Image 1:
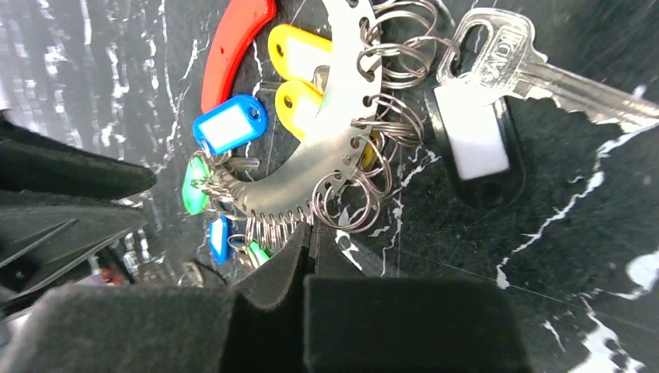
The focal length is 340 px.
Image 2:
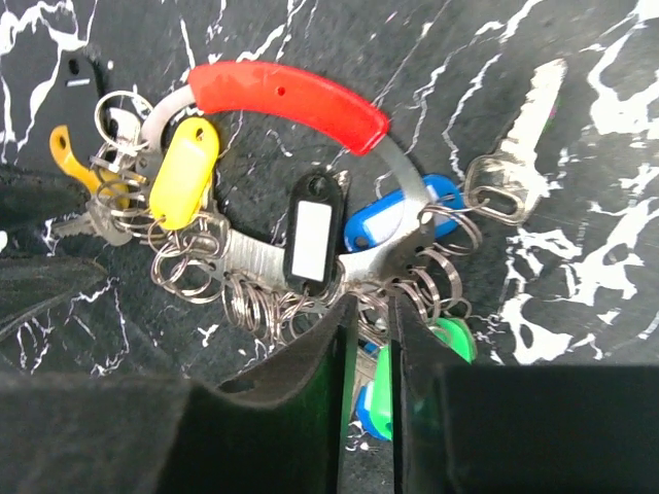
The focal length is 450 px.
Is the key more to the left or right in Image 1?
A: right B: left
A
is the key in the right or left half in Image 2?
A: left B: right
B
